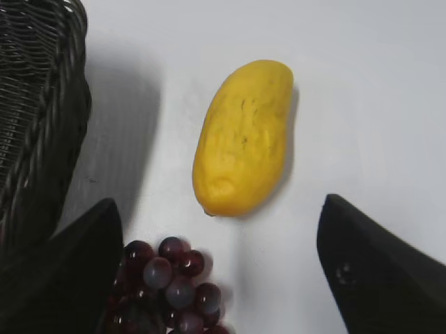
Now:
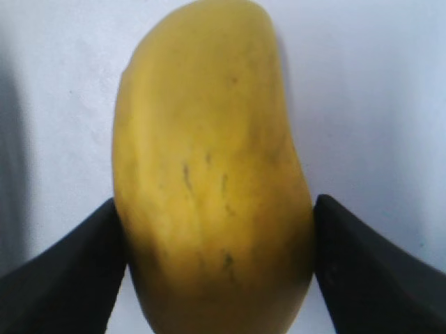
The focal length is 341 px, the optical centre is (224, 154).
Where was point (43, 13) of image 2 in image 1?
[175, 54]
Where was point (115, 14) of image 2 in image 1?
[206, 56]
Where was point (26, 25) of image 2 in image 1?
[166, 59]
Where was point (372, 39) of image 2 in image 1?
[326, 73]
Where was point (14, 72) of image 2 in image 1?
[157, 78]
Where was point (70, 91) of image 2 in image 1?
[180, 88]
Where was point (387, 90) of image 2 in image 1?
[336, 96]
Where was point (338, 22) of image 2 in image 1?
[309, 64]
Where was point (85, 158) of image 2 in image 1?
[181, 119]
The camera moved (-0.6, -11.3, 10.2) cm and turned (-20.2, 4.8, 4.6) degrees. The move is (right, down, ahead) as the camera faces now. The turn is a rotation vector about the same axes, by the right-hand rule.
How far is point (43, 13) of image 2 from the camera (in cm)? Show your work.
In image 1: (175, 54)
Lens distortion: small
Without the rotation = (175, 54) rotated by (20.2, -4.8, -4.6) degrees = (117, -95)
Disparity in y = -95 - 13 = -108 px
Pixels from centre = -95 - 154 = -249 px
Depth = (focal length * move down - pixels from centre * move ahead) / disparity = (341 * (-11.3) - (-249) * 10.2) / (-108) = (-3853.3 - (-2539.8)) / (-108) = -1313.5 / (-108) = 12.2 cm
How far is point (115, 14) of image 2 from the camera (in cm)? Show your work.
In image 1: (206, 56)
Lens distortion: small
Without the rotation = (206, 56) rotated by (20.2, -4.8, -4.6) degrees = (156, -94)
Disparity in y = -94 - 14 = -108 px
Pixels from centre = -94 - 154 = -248 px
Depth = (focal length * move down - pixels from centre * move ahead) / disparity = (341 * (-11.3) - (-248) * 10.2) / (-108) = (-3853.3 - (-2529.6)) / (-108) = -1323.7 / (-108) = 12.3 cm
